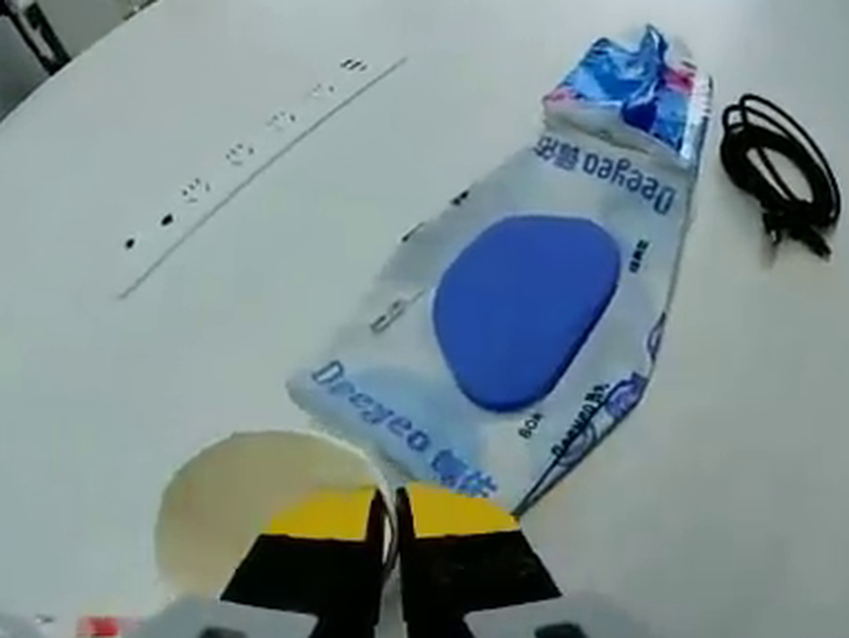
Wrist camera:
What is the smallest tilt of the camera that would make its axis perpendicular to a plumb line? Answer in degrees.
61
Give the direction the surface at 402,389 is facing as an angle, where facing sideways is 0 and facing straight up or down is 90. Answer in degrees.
75
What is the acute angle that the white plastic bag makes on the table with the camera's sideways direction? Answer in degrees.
59
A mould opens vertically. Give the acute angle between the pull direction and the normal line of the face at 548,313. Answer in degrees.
3
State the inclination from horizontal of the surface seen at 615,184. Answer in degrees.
35
